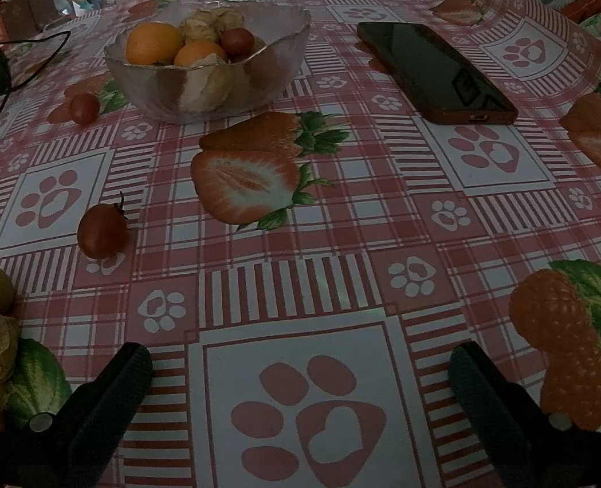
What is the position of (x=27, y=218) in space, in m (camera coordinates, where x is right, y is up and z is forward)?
(-0.150, 0.014, 0.151)

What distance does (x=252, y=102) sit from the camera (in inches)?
7.18

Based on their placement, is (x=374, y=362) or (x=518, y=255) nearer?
(x=374, y=362)

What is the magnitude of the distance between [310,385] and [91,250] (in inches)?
3.89

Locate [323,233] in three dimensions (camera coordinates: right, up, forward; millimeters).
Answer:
(9, 4, 143)

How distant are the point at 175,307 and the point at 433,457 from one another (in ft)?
0.341

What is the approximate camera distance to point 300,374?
4.28 inches

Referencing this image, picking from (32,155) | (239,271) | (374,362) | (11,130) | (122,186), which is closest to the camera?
(374,362)

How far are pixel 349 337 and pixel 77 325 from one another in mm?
105

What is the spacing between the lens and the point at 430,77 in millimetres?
212

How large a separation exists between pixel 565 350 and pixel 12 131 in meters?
0.382

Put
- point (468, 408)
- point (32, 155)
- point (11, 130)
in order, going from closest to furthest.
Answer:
point (468, 408) < point (32, 155) < point (11, 130)

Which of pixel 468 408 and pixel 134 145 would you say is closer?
pixel 468 408

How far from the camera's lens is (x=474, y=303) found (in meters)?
0.123

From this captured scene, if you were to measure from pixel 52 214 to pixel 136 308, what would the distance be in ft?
0.277

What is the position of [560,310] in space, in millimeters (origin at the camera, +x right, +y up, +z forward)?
(111, -28, 119)

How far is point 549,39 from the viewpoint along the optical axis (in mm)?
223

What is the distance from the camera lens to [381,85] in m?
0.218

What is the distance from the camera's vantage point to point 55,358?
4.27 inches

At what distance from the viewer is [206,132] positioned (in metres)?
0.186

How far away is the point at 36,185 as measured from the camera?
0.166 metres

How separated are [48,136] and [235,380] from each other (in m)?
0.218

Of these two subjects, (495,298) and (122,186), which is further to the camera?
(122,186)
